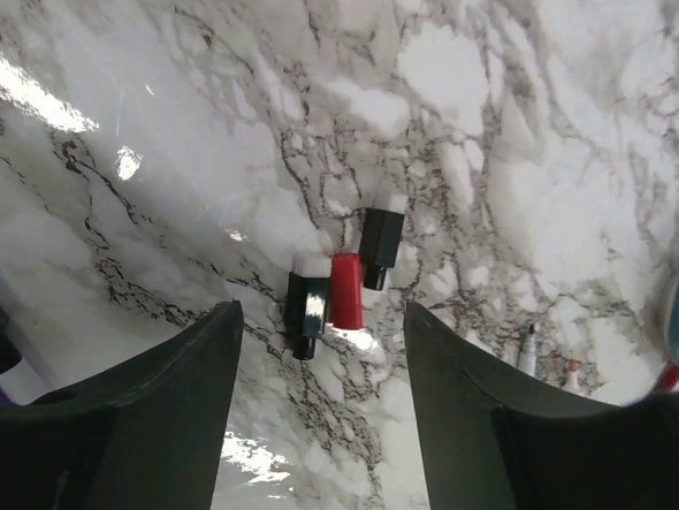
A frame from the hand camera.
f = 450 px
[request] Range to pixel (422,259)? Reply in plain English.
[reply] The depth of pixel (422,259) is 211 mm.
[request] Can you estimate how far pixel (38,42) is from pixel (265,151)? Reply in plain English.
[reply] The 3D distance between pixel (265,151) and pixel (38,42) comes to 73 mm.
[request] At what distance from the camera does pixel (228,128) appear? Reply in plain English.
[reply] The image puts pixel (228,128) at a depth of 157 mm.
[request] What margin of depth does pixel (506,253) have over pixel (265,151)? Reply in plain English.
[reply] Relative to pixel (265,151), pixel (506,253) is further back by 76 mm.
